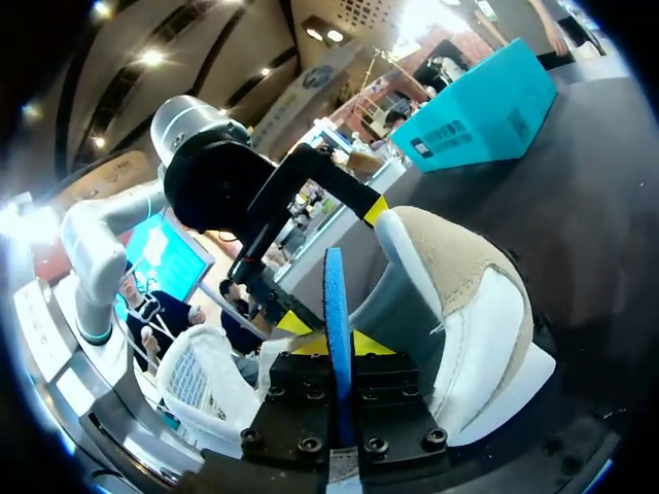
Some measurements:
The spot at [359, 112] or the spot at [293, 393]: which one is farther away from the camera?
spot at [359, 112]
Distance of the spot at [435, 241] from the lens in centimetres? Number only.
7.8
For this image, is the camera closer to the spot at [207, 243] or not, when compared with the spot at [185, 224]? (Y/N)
N
